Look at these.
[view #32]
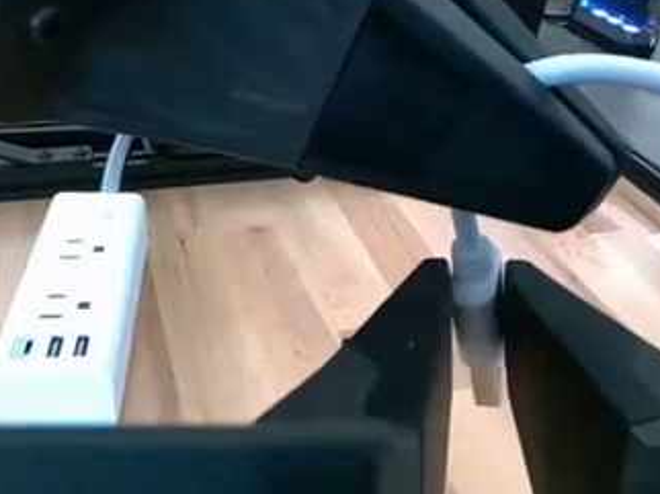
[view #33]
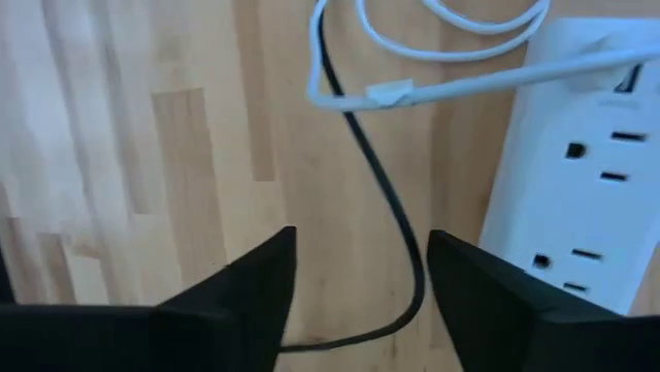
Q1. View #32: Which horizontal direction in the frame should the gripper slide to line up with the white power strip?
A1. left

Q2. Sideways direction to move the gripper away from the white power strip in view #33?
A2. left

